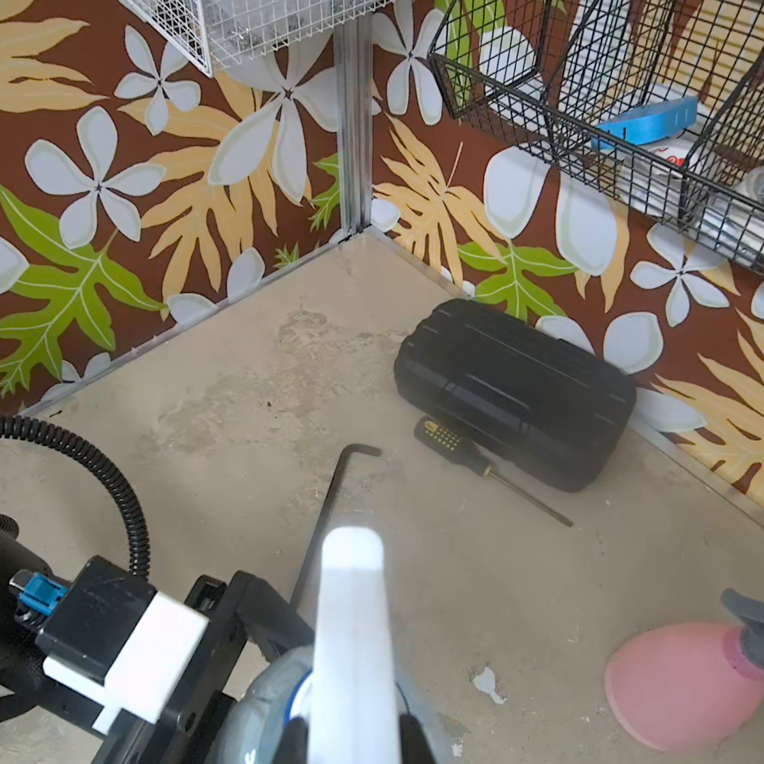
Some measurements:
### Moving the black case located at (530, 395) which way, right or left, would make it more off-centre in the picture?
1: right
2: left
1: right

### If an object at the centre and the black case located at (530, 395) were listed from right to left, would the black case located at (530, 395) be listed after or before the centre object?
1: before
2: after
1: before

